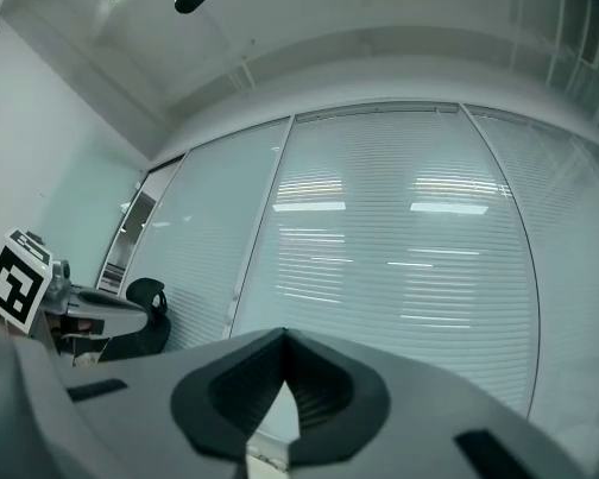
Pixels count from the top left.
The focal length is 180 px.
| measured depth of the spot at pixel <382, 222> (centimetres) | 63 |
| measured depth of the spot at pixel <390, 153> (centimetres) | 76 |
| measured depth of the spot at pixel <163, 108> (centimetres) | 196 |
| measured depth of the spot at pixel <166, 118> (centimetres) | 208 |
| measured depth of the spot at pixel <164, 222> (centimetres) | 110 |
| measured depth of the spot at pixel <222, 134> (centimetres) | 137 |
